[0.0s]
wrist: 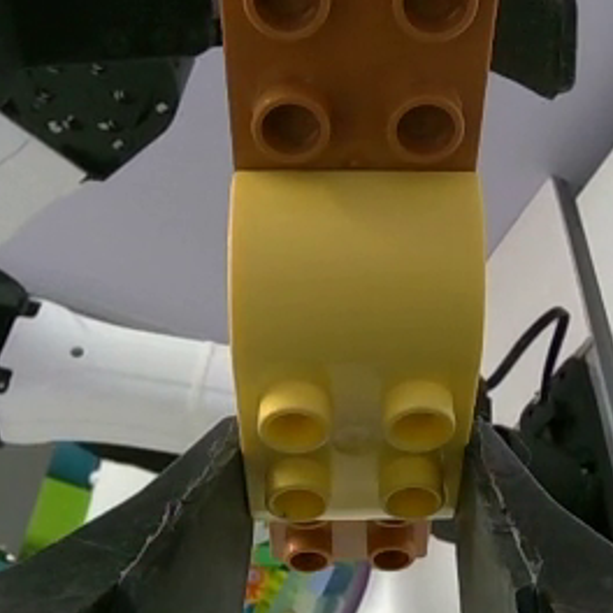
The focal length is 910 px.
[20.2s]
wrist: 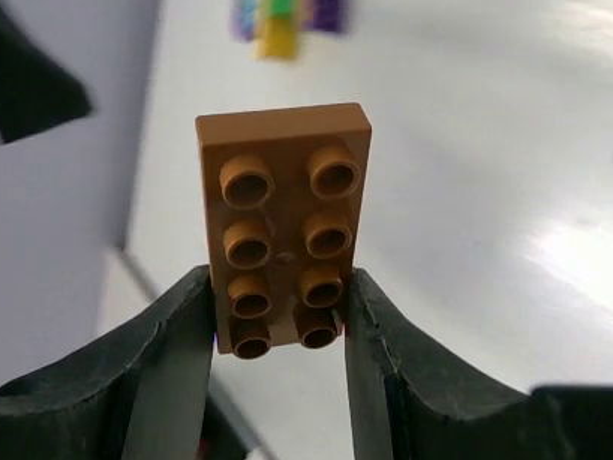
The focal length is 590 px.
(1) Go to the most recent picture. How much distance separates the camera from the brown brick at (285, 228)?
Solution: 11.8 cm.
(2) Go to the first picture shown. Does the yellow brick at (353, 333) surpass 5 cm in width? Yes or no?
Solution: No.
